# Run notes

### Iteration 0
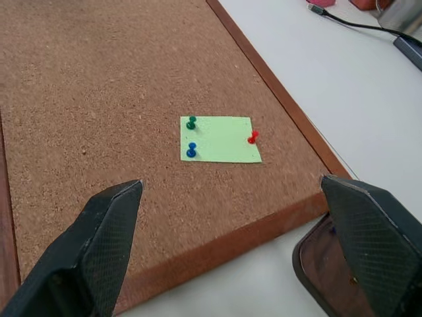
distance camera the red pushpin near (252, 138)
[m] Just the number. 0.245

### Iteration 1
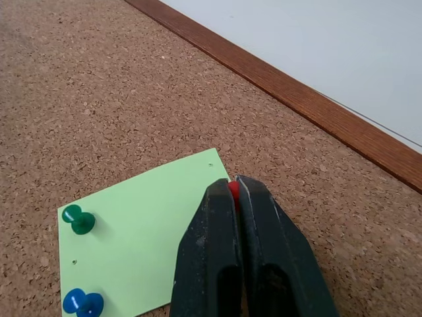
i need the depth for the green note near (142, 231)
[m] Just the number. 0.099
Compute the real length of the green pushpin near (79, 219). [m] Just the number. 0.013
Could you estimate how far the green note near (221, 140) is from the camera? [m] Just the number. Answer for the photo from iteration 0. 0.242
